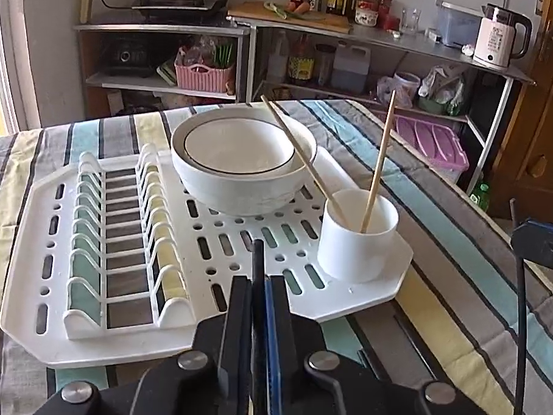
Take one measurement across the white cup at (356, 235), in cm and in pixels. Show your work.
Actual span: about 8.9 cm
Opposite edges: (345, 281), (367, 191)
Span in the image = sqrt((367 - 345)^2 + (281 - 191)^2) = 93 px
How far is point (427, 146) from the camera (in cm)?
142.0
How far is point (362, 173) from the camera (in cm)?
50.9
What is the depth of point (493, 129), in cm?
129.4
